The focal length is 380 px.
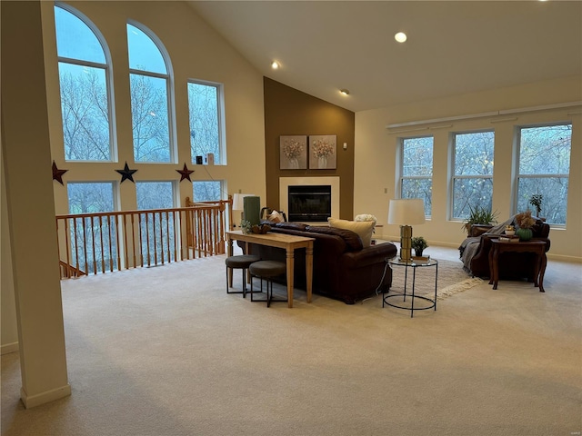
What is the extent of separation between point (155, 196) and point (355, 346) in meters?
5.63

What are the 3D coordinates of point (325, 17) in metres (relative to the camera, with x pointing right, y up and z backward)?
(0.55, 3.26, -6.20)

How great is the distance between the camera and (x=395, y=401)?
224 centimetres

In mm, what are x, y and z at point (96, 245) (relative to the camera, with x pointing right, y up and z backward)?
(-3410, -487, -6707)

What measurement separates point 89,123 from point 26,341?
5.31 metres

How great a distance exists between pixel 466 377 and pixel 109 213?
5084 mm

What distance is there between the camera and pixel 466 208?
7.45 metres

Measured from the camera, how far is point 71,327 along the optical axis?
135 inches

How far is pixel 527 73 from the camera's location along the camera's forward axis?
6.12 metres

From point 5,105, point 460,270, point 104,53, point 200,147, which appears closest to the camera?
point 5,105

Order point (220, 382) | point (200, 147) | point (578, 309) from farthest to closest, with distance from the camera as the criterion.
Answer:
point (200, 147), point (578, 309), point (220, 382)

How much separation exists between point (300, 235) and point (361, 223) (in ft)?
2.25

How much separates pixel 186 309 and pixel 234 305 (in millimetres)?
481

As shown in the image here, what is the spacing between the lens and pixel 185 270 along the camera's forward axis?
18.6 ft

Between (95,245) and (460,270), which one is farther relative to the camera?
(95,245)

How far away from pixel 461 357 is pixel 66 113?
21.9 feet

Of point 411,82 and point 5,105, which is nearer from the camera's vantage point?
point 5,105

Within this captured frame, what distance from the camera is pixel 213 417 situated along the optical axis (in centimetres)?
212

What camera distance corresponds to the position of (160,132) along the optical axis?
7414 millimetres

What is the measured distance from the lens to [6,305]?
2.93 meters

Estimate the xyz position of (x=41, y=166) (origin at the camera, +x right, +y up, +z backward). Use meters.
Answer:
(-1.41, 0.29, -2.15)

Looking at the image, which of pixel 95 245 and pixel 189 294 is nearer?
pixel 189 294

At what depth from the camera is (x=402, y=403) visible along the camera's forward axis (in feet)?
7.30
